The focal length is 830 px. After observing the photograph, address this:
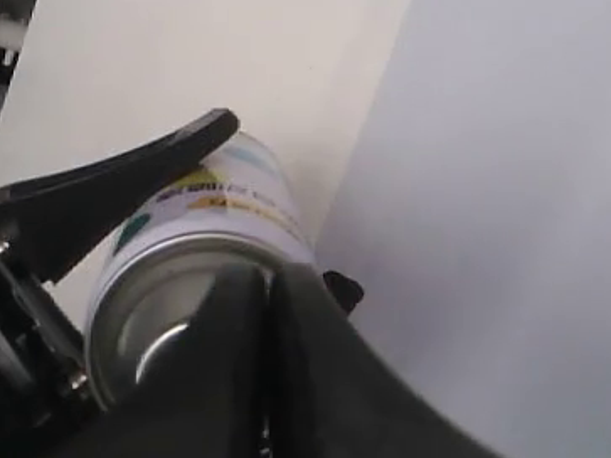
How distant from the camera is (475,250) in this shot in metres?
0.29

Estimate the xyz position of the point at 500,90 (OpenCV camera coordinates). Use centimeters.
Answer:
(6.8, -4.9, 29.1)

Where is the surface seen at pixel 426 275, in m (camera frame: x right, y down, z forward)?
(0.044, 0.016, 0.308)

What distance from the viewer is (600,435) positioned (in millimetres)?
246

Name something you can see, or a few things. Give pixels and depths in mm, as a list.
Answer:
- paper [593, 202]: 256 mm

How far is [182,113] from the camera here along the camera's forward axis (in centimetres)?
49.3

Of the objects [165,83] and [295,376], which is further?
[165,83]

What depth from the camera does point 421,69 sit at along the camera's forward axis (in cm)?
32.5

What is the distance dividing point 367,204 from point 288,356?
250 mm

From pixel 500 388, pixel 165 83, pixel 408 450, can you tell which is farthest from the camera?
pixel 165 83

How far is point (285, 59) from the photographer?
40.8 centimetres

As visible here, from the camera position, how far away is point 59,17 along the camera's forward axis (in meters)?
0.73

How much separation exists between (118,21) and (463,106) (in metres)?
0.38

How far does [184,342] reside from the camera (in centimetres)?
9.2

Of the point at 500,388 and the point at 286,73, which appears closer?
the point at 500,388

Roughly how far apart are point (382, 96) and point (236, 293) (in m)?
0.25

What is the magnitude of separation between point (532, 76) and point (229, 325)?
0.694 feet

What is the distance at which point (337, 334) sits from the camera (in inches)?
3.76
